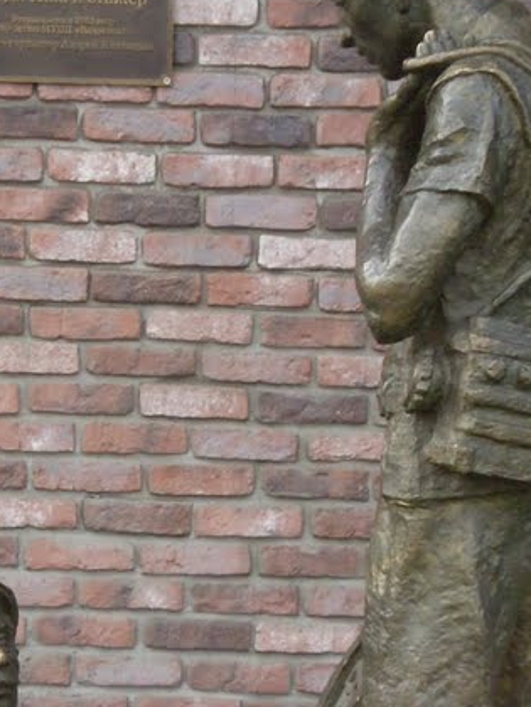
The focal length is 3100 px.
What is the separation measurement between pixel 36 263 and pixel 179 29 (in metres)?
0.75

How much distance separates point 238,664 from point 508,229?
12.4 feet

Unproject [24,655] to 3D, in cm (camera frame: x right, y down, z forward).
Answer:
(-66, 83, 849)

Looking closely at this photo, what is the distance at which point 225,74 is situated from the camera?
27.9 feet

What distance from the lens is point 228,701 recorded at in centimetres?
850

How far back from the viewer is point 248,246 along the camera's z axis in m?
8.49

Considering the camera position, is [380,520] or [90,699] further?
[90,699]

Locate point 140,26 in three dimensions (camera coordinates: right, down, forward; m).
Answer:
(-0.34, -0.89, 8.47)

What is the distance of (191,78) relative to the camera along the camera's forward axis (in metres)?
8.49

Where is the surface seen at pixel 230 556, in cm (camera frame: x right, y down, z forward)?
(-10, 56, 850)

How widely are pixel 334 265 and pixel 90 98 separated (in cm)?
81

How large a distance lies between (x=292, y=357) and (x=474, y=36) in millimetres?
3568

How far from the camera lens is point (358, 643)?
18.1 feet

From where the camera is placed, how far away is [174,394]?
8.49 metres

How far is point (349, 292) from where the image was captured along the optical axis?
8.48 m

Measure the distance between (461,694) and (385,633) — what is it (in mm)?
154

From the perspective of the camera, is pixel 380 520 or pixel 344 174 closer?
pixel 380 520

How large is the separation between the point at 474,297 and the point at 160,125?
3.69 m

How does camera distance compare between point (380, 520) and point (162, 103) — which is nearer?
point (380, 520)

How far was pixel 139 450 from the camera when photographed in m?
8.49

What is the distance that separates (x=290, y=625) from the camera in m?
8.50
